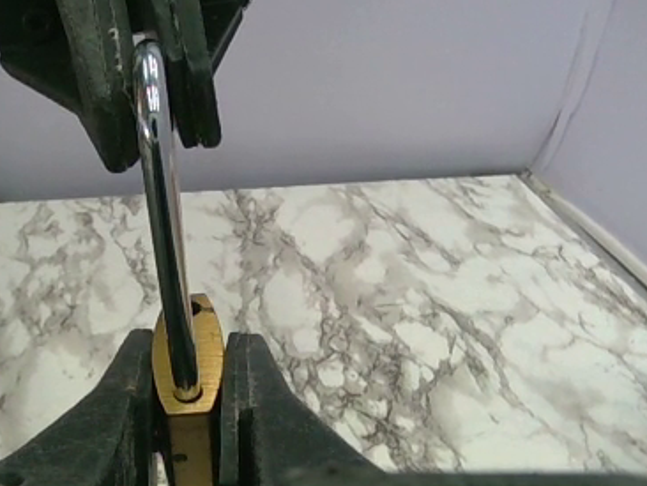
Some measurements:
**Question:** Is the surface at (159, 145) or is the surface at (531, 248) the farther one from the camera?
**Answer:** surface at (531, 248)

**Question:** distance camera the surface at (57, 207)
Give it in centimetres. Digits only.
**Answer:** 70.2

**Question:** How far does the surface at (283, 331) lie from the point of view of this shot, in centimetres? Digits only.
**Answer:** 60.2

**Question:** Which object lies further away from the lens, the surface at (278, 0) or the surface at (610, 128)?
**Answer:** surface at (610, 128)

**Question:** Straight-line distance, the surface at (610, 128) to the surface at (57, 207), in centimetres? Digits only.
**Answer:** 61.0

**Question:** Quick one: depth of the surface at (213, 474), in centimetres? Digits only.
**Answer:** 7.4

